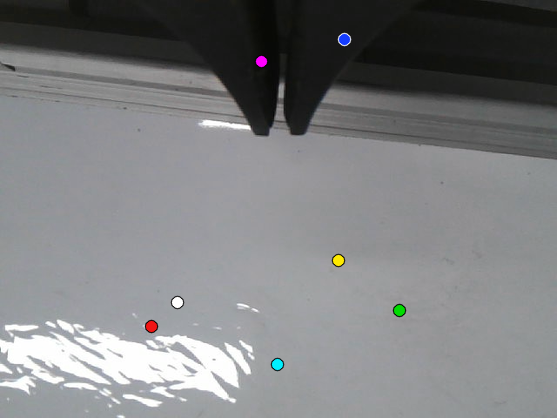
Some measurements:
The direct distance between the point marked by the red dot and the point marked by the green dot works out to 11cm.
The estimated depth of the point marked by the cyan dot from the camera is 19cm.
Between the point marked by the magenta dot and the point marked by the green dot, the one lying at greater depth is the point marked by the green dot.
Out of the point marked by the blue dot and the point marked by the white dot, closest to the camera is the point marked by the blue dot.
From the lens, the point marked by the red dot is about 19cm away.
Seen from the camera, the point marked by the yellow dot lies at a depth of 17cm.
